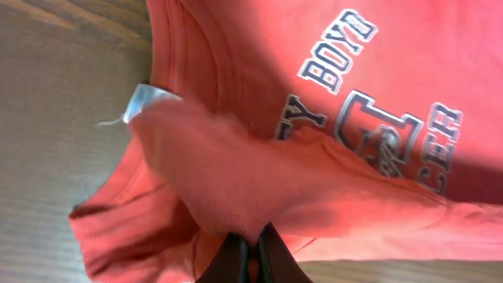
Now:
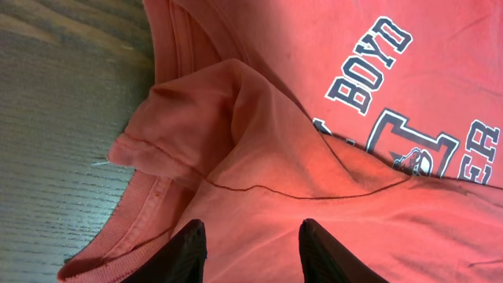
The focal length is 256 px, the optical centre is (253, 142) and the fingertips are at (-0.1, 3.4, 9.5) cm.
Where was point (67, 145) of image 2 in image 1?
[85, 114]
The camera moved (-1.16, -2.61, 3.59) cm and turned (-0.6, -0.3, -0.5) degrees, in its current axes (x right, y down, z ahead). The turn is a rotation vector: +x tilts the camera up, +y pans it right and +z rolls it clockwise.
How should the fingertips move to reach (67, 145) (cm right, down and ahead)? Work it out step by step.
Match in image 1: (85, 114)
Lens distortion: small
Without the rotation = (85, 114) rotated by (0.6, 0.3, 0.5) degrees = (87, 110)
Parallax in y = 110 - 145 = -35 px
Pixels from centre = 110 - 142 = -32 px
Depth = (focal length * move down - pixels from centre * move ahead) / parallax = (256 * (-2.61) - (-32) * 3.59) / (-35) = (-668.16 - (-114.88)) / (-35) = -553.28 / (-35) = 15.8 cm
Right of the camera = (x - centre x) * depth / focal length = (67 - 253) * 15.8 / 256 = -11.5 cm
Down from the camera = (y - centre y) * depth / focal length = (145 - 142) * 15.8 / 256 = 0.2 cm
From the fingertips = (right, down, depth) - fingertips = (-11.5, 0.2, 15.8) - (-0.1, 3.4, 9.5) = (-11.4, -3.2, 6.3) cm
Would closing now pinch that exact spot? no
